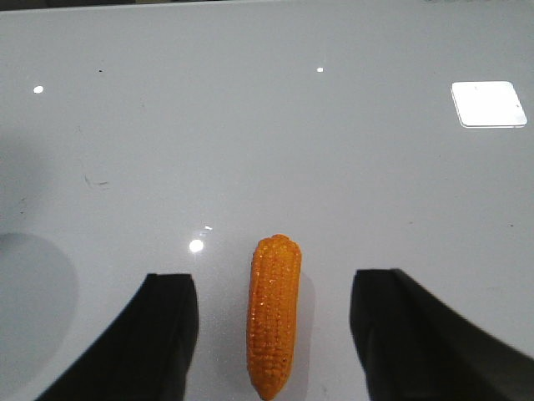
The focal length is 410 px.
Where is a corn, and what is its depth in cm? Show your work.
Pixel: (271, 325)
Opposite edges: (248, 315), (296, 319)
Span in pixels = √((296 - 248)² + (319 - 315)²) = 48 px
Physical span ≈ 3.9 cm
Distance from the camera = focal length × physical span / span in pixels = 410 × 3.9 / 48 = 33.3 cm
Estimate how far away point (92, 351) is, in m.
0.082
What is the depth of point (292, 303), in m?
0.346
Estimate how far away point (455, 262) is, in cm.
39.5
